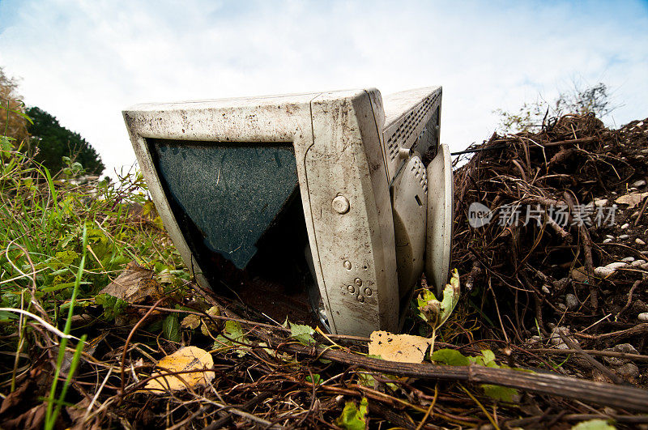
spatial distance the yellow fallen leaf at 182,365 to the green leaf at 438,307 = 29 centimeters
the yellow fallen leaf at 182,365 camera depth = 38 centimeters
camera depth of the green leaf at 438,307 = 37 centimeters
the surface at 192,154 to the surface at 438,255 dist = 36 centimeters
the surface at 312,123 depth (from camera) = 35 centimeters
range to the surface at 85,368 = 40 centimeters
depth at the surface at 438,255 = 48 centimeters
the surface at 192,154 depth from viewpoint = 45 centimeters
